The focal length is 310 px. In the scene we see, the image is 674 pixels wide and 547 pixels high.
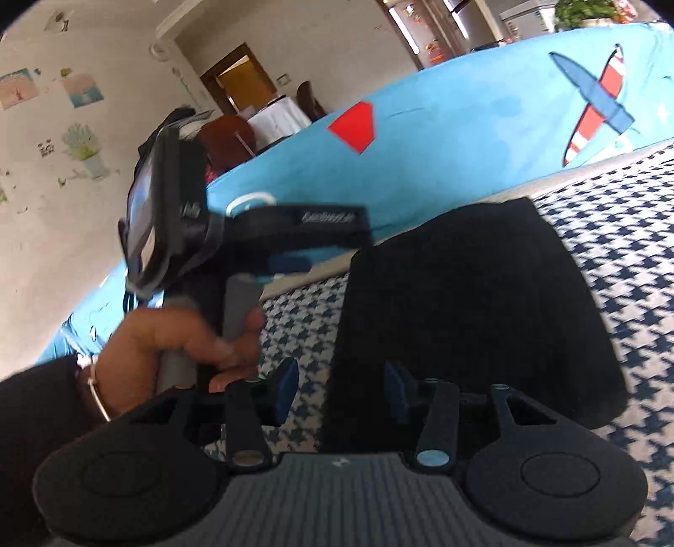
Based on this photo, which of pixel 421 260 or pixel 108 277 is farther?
pixel 108 277

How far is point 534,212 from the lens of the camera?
20.9 centimetres

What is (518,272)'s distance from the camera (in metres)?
0.178

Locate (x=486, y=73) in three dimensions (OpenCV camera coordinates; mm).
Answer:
(166, -248, 263)

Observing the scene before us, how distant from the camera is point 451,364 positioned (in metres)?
0.173

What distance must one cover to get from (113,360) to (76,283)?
1.542 m

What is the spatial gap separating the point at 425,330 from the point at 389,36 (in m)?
4.169

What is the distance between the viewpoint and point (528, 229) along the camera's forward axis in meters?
0.200

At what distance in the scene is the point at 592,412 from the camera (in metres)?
0.100

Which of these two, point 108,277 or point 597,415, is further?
point 108,277

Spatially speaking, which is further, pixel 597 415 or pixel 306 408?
pixel 306 408

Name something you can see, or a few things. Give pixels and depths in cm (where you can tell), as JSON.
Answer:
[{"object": "folded black garment", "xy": [463, 303], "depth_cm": 19.4}, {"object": "blue-and-white houndstooth cover", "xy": [610, 202]}, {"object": "long blue cushion", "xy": [463, 126], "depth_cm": 29.6}]

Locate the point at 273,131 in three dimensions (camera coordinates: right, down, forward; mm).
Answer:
(-411, -996, 1737)

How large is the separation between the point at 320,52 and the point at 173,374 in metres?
4.225

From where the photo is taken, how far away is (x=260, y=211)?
0.172m

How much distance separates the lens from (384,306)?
243 millimetres

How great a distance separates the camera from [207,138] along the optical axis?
145.3cm

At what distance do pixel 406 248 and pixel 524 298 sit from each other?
0.129 meters
